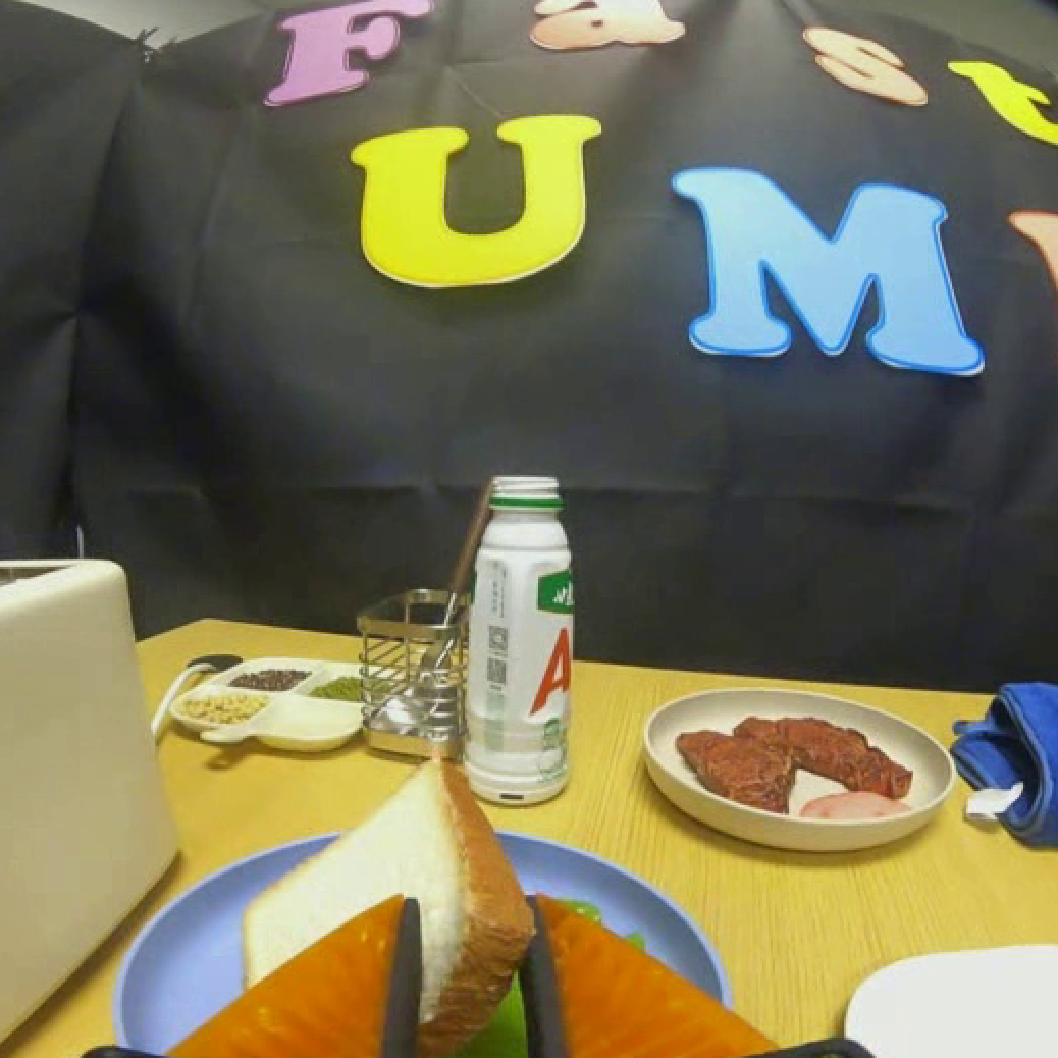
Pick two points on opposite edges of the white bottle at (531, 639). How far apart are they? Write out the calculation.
Physical size ≈ 5.6 cm
Opposite edges: (469, 638), (571, 641)
Size in pixels = sqrt((571 - 469)^2 + (641 - 638)^2) = 102 px
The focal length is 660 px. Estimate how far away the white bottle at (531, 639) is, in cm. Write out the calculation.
Distance from the camera = focal length * physical size / size in pixels = 660 * 5.6 / 102 = 36.2 cm
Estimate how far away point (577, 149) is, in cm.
57.0
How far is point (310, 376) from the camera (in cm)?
70.8
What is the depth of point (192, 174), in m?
0.661
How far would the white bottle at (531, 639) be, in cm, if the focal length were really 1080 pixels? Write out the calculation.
Distance from the camera = focal length * physical size / size in pixels = 1080 * 5.6 / 102 = 59.3 cm
